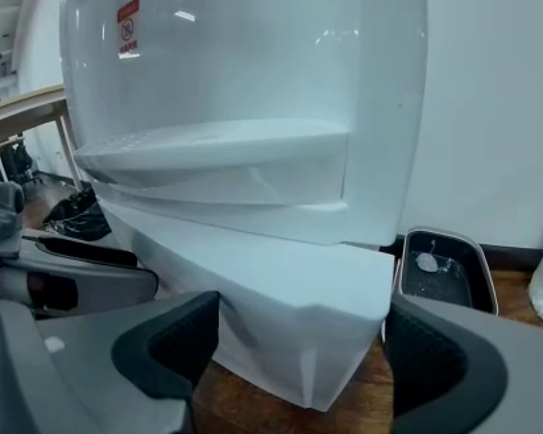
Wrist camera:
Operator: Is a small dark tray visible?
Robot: yes
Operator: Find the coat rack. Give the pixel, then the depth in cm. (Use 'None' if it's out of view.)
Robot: None
